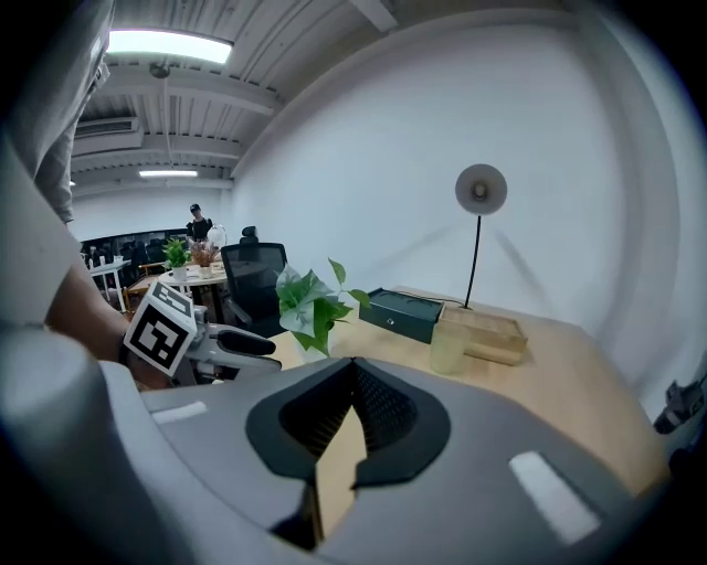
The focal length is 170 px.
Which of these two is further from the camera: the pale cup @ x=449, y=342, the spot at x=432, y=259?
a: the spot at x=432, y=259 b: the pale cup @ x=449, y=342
a
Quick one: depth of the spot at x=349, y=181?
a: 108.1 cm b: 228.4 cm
a
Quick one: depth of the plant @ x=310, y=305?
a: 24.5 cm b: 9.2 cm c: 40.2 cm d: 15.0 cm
a
